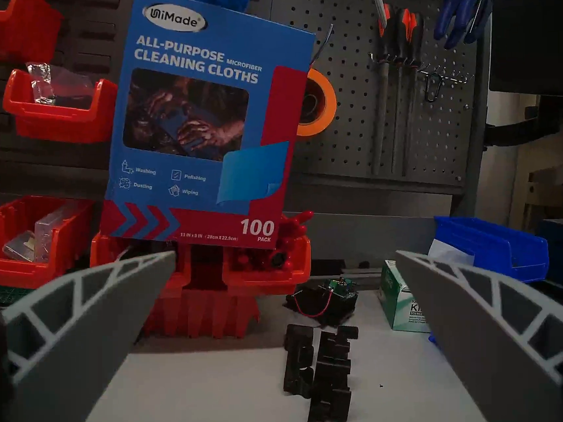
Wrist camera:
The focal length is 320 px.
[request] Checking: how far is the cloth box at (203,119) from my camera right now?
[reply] ~30.6 cm.
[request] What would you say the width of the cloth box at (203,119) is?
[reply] ~17.6 cm.
